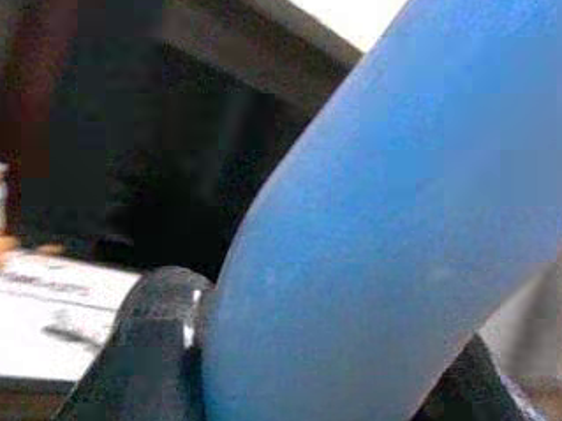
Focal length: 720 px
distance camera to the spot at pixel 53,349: 901mm
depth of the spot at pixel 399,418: 64mm
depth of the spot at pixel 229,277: 65mm
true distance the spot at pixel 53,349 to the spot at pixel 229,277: 902mm
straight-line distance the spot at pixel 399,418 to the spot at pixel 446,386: 6mm
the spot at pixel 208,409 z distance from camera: 65mm
